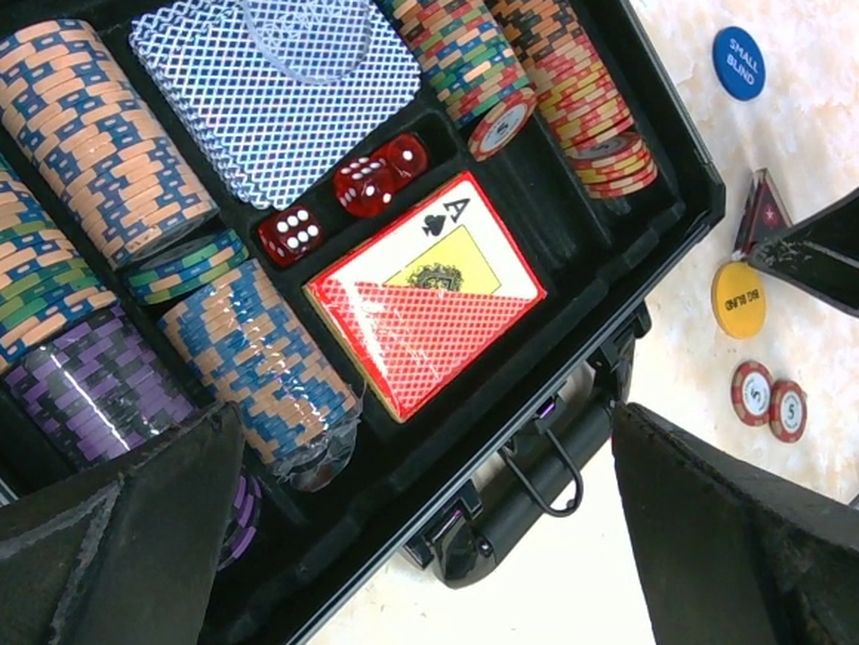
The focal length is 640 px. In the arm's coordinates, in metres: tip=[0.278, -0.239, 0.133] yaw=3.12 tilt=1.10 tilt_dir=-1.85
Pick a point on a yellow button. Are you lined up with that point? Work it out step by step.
Yellow button: pixel (739, 300)
Where the gripper would land, going straight down: (326, 427)
Offset right in the picture ≈ 0.277 m
Offset up in the picture ≈ 0.084 m
Picture right, in the arm's axes = (cos(yaw), sin(yaw)) = (cos(3.12), sin(3.12)) = (-1.000, 0.022)
Picture up, in the arm's axes = (-sin(yaw), cos(yaw)) = (-0.022, -1.000)
Move = offset right × picture right + offset up × picture up = 0.277 × (-1.000, 0.022) + 0.084 × (-0.022, -1.000) = (-0.279, -0.078) m
Target = tip + move = (0.278, -0.239) + (-0.279, -0.078) = (-0.001, -0.317) m
Length of the move = √((-0.279)² + (-0.078)²) = 0.290 m
Lined up (within 0.02 m)? 0.290 ≥ 0.02, so no
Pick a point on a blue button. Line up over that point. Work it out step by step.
Blue button: pixel (735, 51)
Where the gripper would land, going straight down: (326, 427)
Offset right in the picture ≈ 0.282 m
Offset up in the picture ≈ 0.249 m
Picture right, in the arm's axes = (cos(yaw), sin(yaw)) = (cos(3.12), sin(3.12)) = (-1.000, 0.022)
Picture up, in the arm's axes = (-sin(yaw), cos(yaw)) = (-0.022, -1.000)
Move = offset right × picture right + offset up × picture up = 0.282 × (-1.000, 0.022) + 0.249 × (-0.022, -1.000) = (-0.287, -0.243) m
Target = tip + move = (0.278, -0.239) + (-0.287, -0.243) = (-0.009, -0.482) m
Length of the move = √((-0.287)² + (-0.243)²) = 0.376 m
Lined up before moving (within 0.02 m)? 0.376 ≥ 0.02, so no
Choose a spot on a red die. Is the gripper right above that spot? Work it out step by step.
Red die: pixel (291, 232)
Where the gripper would land, going straight down: (326, 427)
Offset right in the picture ≈ -0.011 m
Offset up in the picture ≈ 0.072 m
Picture right, in the arm's axes = (cos(yaw), sin(yaw)) = (cos(3.12), sin(3.12)) = (-1.000, 0.022)
Picture up, in the arm's axes = (-sin(yaw), cos(yaw)) = (-0.022, -1.000)
Move = offset right × picture right + offset up × picture up = -0.011 × (-1.000, 0.022) + 0.072 × (-0.022, -1.000) = (0.009, -0.072) m
Target = tip + move = (0.278, -0.239) + (0.009, -0.072) = (0.287, -0.311) m
Length of the move = √(0.009² + (-0.072)²) = 0.073 m
Lined up (within 0.02 m)? 0.073 ≥ 0.02, so no
